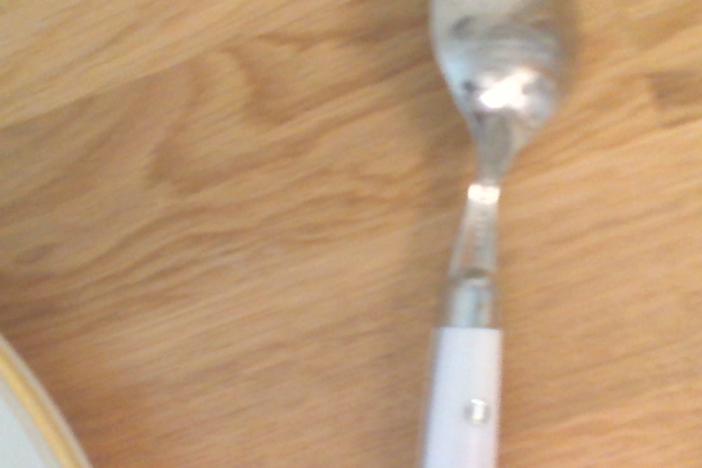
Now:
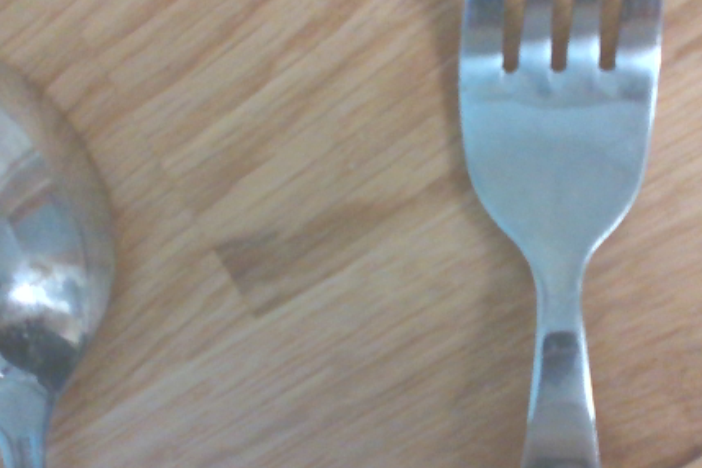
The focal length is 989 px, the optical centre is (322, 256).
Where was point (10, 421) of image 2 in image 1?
[489, 146]
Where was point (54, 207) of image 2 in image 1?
[554, 13]
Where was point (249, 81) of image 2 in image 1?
out of view
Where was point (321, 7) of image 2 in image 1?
out of view
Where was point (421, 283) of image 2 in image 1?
out of view
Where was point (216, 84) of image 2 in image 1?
out of view
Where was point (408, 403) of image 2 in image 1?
out of view
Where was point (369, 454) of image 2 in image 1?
out of view
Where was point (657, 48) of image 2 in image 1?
out of view
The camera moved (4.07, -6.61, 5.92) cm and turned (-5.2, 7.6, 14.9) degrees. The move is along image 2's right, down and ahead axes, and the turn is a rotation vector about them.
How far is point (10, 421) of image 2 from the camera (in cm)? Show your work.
In image 1: (489, 146)
Lens distortion: small
Without the rotation = (489, 146) rotated by (5.2, -7.6, -14.9) degrees = (314, 34)
Disparity in y = 34 - 421 = -387 px
Pixels from centre = 34 - 256 = -222 px
Depth = (focal length * move down - pixels from centre * move ahead) / disparity = (989 * (-6.61) - (-222) * 5.92) / (-387) = (-6537.29 - (-1314.24)) / (-387) = -5223.05 / (-387) = 13.5 cm
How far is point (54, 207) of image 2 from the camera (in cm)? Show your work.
In image 1: (554, 13)
Lens distortion: small
Without the rotation = (554, 13) rotated by (5.2, -7.6, -14.9) degrees = (343, -114)
Disparity in y = -114 - 207 = -321 px
Pixels from centre = -114 - 256 = -370 px
Depth = (focal length * move down - pixels from centre * move ahead) / disparity = (989 * (-6.61) - (-370) * 5.92) / (-321) = (-6537.29 - (-2190.4)) / (-321) = -4346.89 / (-321) = 13.5 cm
